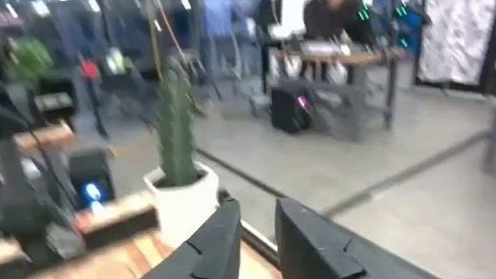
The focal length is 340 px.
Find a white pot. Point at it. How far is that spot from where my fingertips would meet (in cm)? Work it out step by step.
Where the fingertips would meet: at (264, 214), depth ≈ 10.9 cm
White pot: at (187, 203), depth ≈ 63.9 cm
Ahead = object depth − fingertip depth = 63.9 − 10.9 = 53.0 cm
Right of the fingertips ≈ -9.6 cm
Down from the fingertips ≈ 6.9 cm
Total distance = √(ahead² + right² + down²) = √(53.0² + (-9.6)² + 6.9²) = 54.3 cm
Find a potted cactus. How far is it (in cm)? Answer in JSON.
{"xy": [183, 183], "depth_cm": 66.3}
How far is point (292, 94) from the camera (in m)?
3.580
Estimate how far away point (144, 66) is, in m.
4.521
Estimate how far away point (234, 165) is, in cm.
312.6
